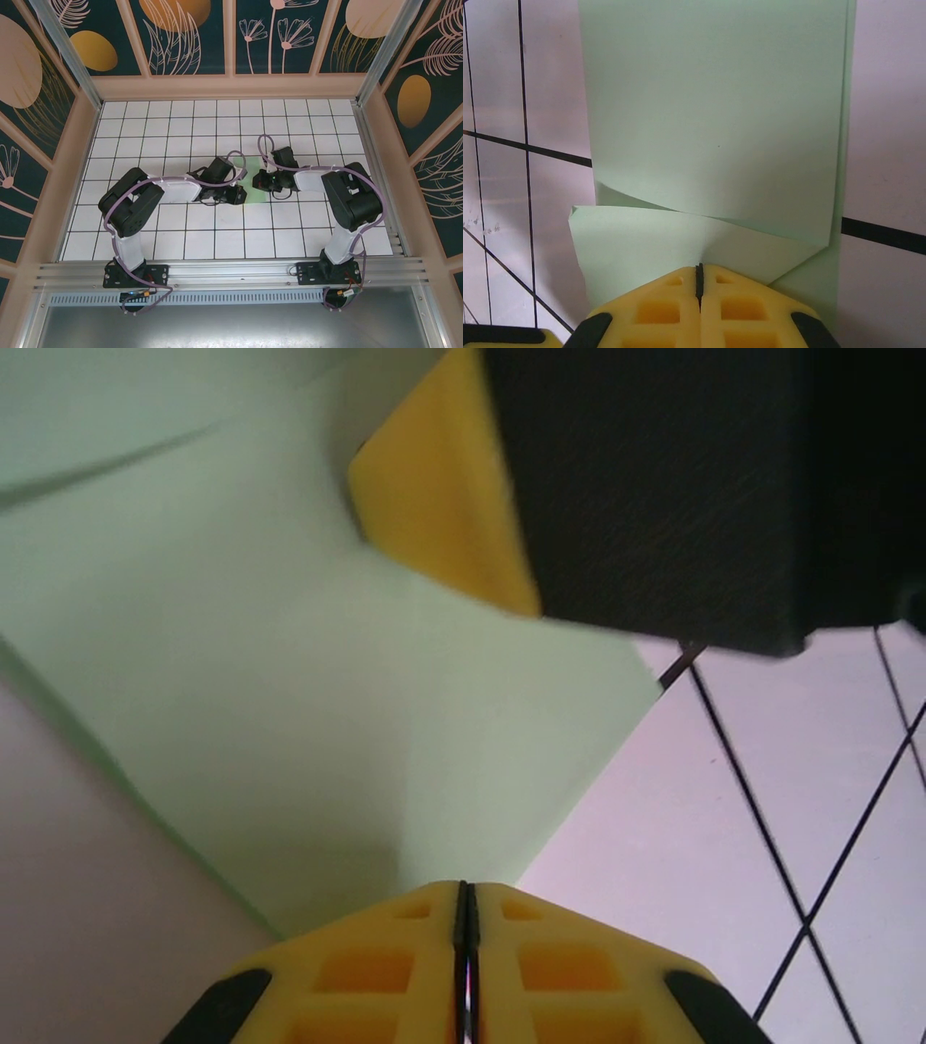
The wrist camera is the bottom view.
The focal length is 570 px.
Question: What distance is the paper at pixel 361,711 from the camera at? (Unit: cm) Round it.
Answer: 10 cm

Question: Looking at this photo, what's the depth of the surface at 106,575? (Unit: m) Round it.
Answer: 0.08 m

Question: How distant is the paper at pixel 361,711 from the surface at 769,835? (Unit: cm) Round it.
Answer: 14 cm

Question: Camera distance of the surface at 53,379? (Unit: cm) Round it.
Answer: 8 cm

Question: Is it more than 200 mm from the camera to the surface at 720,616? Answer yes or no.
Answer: no

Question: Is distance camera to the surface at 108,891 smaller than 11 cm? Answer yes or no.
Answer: yes

